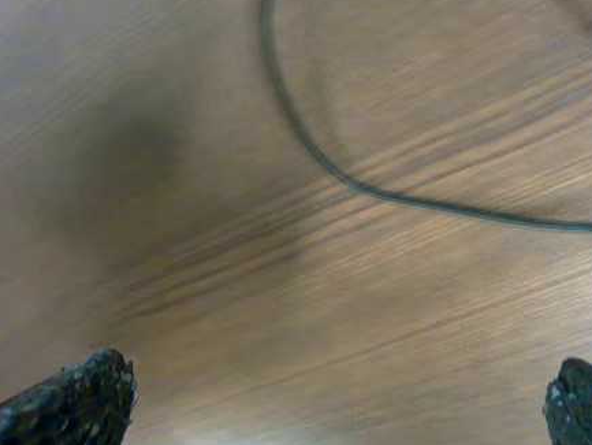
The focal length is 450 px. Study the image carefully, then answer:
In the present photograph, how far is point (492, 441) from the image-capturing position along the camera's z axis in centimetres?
22.8

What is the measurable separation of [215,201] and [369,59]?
135 mm

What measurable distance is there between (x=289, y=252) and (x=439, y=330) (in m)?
0.101

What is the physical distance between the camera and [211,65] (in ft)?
1.009

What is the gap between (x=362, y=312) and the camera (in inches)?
10.21

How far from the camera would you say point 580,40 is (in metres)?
0.211

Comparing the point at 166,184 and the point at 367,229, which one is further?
the point at 166,184

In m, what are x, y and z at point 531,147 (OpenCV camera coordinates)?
(0.124, -0.040, 0.221)

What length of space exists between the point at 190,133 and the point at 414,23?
0.164 meters

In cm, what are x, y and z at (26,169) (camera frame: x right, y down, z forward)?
(-21.7, -4.4, 38.3)

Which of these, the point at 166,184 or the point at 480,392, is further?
the point at 166,184

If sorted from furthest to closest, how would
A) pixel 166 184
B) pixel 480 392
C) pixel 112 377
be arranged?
pixel 166 184 > pixel 480 392 > pixel 112 377

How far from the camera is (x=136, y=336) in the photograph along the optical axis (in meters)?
0.331

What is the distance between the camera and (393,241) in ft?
0.827

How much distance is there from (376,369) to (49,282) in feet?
0.875

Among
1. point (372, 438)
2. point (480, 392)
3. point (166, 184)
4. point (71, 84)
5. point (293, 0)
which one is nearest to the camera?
point (480, 392)

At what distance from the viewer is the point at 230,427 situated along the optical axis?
29.7 cm

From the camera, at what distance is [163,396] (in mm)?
320

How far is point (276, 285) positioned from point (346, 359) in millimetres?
62

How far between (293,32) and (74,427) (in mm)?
256

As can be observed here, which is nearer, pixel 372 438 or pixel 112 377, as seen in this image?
pixel 112 377

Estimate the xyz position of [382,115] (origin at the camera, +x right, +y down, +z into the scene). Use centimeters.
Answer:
(5.1, -6.3, 25.5)

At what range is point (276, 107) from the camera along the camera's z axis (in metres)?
0.285
